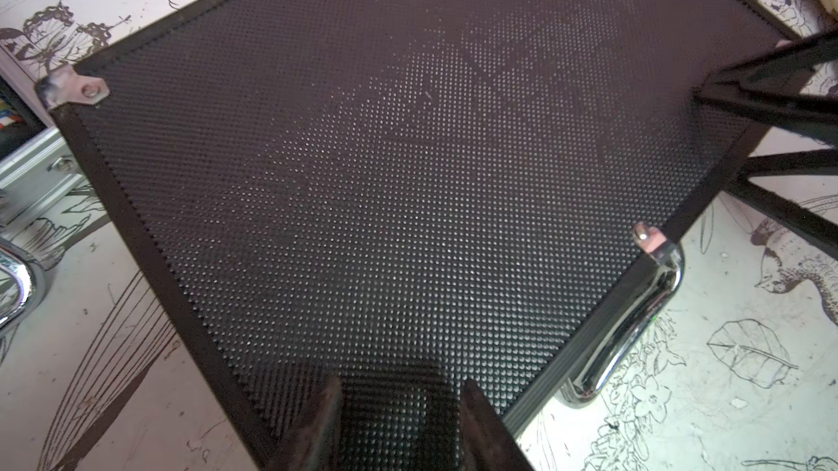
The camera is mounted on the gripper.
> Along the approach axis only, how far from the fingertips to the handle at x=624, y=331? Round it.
roughly 3 cm
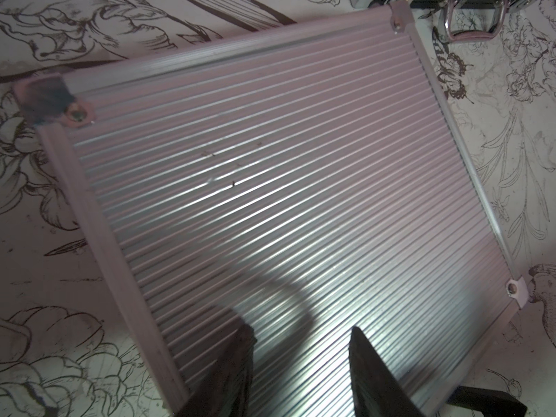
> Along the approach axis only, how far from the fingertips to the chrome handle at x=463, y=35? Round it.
roughly 24 cm
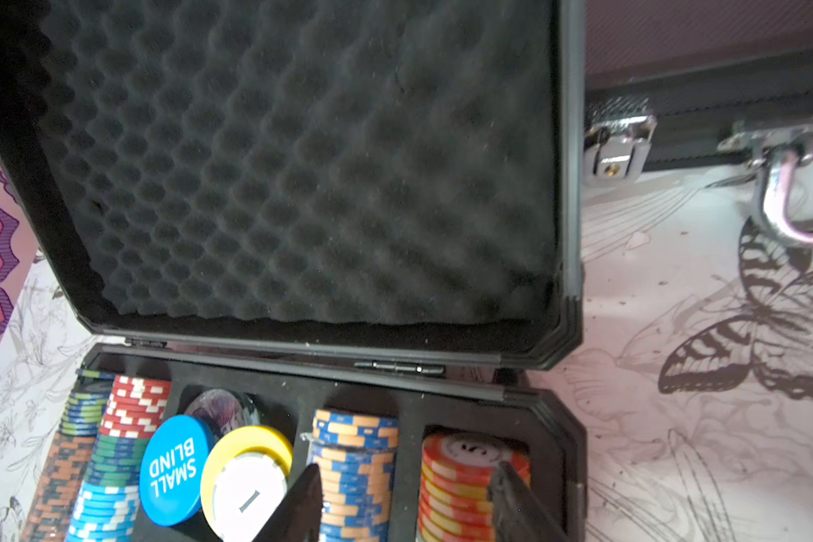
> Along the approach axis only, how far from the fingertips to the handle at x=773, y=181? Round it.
roughly 8 cm
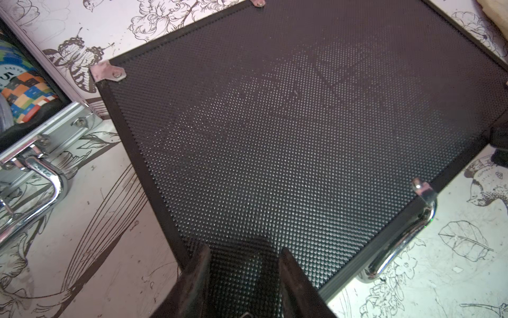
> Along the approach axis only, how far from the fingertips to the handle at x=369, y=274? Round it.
roughly 3 cm
